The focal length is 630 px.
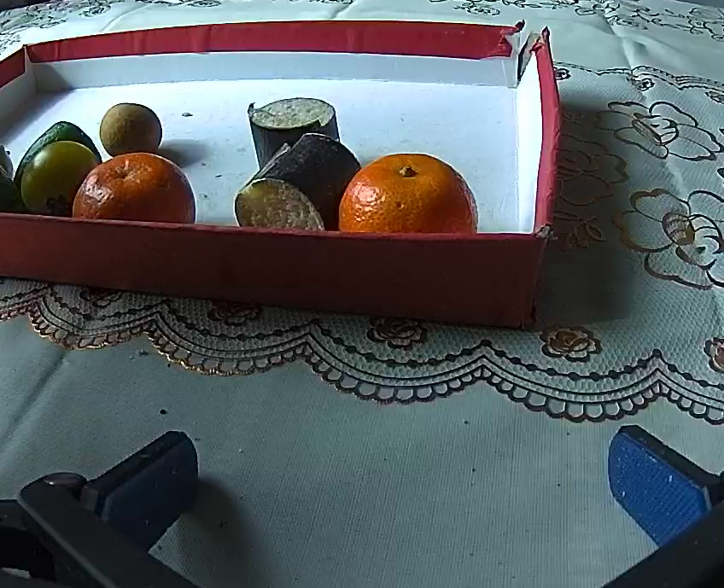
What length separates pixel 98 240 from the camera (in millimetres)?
187

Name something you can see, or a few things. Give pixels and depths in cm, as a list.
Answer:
- floral tablecloth (709, 247): 21.3 cm

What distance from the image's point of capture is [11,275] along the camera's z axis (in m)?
0.213

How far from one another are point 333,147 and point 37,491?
0.156 meters

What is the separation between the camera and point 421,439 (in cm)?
16.0

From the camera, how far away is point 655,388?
16.5 centimetres

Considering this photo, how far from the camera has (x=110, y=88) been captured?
1.153ft

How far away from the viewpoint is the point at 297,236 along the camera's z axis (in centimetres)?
17.3

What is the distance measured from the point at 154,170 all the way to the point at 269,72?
0.154 meters

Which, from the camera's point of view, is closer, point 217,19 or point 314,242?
point 314,242

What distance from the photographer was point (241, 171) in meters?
0.267

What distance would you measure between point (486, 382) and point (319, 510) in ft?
0.192

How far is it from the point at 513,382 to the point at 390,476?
45mm

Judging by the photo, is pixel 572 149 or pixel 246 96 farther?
pixel 246 96

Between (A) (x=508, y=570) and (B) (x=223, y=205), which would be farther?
(B) (x=223, y=205)

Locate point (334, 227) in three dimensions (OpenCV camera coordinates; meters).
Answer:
(-0.009, -0.021, 0.200)

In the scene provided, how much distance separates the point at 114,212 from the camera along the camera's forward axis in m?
0.195

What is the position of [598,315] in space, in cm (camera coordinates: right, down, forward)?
(7.3, 0.7, 18.9)
